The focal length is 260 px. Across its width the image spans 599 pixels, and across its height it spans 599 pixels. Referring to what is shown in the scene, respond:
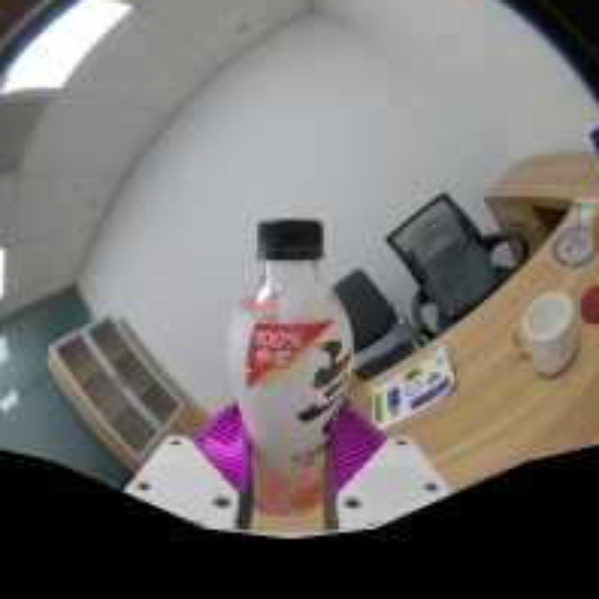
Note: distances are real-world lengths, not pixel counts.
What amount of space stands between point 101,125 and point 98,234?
124.1 cm

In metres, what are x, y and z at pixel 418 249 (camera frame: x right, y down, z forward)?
(0.518, -0.215, 1.050)

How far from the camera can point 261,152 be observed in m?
1.50

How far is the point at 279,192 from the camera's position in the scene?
1.56 metres

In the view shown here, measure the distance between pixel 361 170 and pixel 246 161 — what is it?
73.6cm

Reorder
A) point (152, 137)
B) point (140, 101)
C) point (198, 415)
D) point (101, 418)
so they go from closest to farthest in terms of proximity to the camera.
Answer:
1. point (140, 101)
2. point (101, 418)
3. point (152, 137)
4. point (198, 415)

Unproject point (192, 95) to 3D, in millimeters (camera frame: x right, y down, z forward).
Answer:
(-802, -1560, 1422)

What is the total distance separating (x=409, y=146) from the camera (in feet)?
4.33

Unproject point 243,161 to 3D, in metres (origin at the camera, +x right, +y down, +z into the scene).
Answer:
(-0.360, -0.902, 1.539)

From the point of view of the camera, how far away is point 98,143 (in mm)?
1111

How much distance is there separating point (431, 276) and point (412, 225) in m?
0.31

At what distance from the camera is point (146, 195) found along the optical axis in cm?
172.2

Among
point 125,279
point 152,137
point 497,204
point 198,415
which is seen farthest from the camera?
point 198,415

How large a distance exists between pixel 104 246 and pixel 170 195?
3.123 ft

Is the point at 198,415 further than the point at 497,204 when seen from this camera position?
Yes

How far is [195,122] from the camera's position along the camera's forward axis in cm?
149.5

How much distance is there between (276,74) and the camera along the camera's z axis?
1297 mm

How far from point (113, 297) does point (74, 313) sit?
61.1cm

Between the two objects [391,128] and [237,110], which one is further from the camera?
[237,110]

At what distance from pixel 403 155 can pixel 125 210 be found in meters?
2.16

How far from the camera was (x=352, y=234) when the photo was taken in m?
1.56

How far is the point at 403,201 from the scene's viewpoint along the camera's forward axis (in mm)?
1439

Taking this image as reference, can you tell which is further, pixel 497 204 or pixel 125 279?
pixel 125 279
